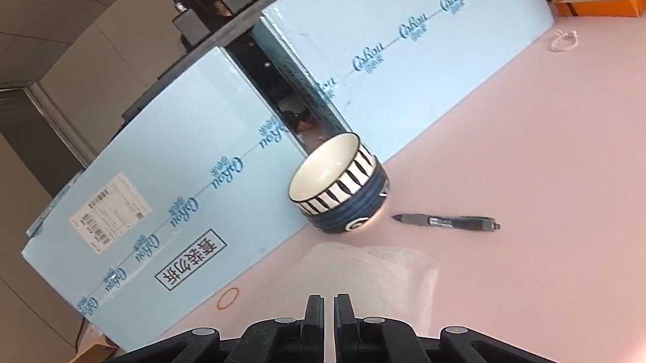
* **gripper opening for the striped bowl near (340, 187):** 10.5cm
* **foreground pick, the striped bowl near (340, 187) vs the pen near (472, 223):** the pen
